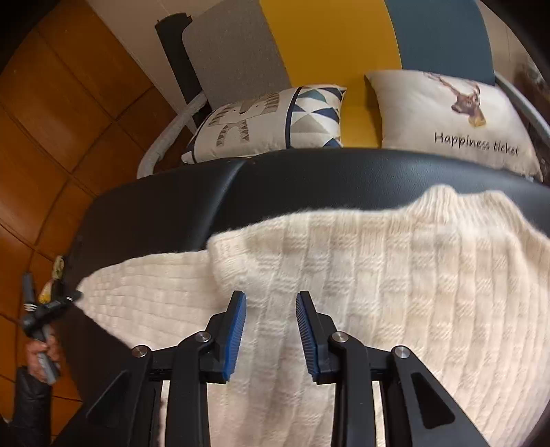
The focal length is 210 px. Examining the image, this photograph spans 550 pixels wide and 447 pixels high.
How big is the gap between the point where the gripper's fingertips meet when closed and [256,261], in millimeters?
53

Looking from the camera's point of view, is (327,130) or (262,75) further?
(262,75)

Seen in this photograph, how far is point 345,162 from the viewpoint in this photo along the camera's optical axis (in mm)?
218

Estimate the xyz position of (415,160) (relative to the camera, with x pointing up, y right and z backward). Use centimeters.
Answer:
(8.8, 16.0, -18.3)

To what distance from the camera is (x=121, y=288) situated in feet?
0.823

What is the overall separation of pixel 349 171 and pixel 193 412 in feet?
0.765

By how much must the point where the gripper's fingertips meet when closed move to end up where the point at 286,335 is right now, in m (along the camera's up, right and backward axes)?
(-0.032, 0.010, -0.013)

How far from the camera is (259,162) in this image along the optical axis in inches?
10.71

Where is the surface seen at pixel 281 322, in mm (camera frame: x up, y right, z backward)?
(-61, 8, -148)

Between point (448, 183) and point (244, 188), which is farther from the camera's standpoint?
point (244, 188)

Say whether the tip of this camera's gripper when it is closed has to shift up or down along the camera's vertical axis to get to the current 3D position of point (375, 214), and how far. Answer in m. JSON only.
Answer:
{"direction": "up", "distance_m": 0.057}

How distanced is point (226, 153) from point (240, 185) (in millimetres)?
341

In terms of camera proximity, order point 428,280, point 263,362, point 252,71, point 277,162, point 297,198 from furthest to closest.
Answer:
point 252,71 → point 277,162 → point 297,198 → point 263,362 → point 428,280

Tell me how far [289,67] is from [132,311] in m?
0.764

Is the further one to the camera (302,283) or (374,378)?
(302,283)

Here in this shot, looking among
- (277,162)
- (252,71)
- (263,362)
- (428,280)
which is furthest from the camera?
(252,71)

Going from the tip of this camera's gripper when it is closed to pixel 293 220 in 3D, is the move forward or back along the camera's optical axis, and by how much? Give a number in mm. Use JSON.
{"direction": "forward", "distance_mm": 47}

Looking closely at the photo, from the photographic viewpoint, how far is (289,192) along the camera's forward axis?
0.741 feet

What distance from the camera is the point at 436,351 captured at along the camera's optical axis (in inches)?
3.70

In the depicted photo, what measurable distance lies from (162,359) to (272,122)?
1.764 ft

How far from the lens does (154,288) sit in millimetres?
222

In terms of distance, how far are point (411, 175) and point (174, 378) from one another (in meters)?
0.243

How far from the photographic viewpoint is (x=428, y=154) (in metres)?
0.182

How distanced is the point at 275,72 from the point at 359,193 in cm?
64.2

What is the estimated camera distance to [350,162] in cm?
21.5

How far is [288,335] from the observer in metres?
0.142

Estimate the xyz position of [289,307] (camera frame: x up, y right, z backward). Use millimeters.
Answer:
(-50, 14, -152)
